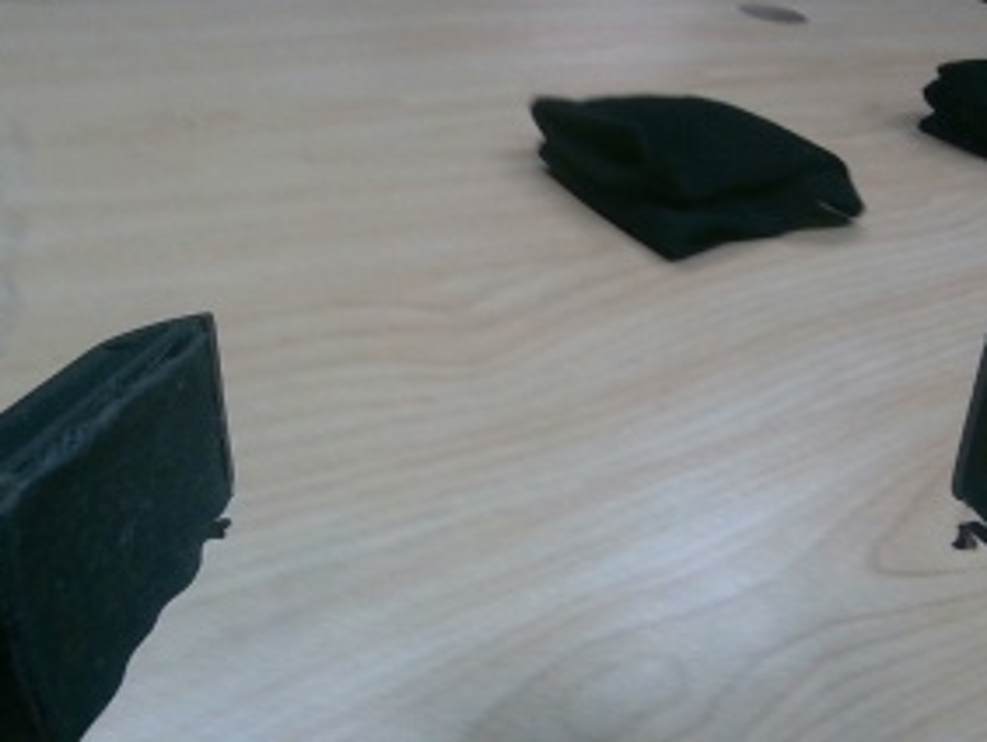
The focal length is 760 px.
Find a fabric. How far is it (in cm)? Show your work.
Location: (687, 173)
Edges: (554, 176), (848, 176)
Apparent size = 848 − 554 = 294 px
Actual size ≈ 11.2 cm
Distance from the camera = focal length × actual size / apparent size = 760 × 11.2 / 294 = 29.0 cm
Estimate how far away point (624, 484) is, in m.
0.18
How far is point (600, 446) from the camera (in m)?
0.19
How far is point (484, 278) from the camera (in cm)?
24.1
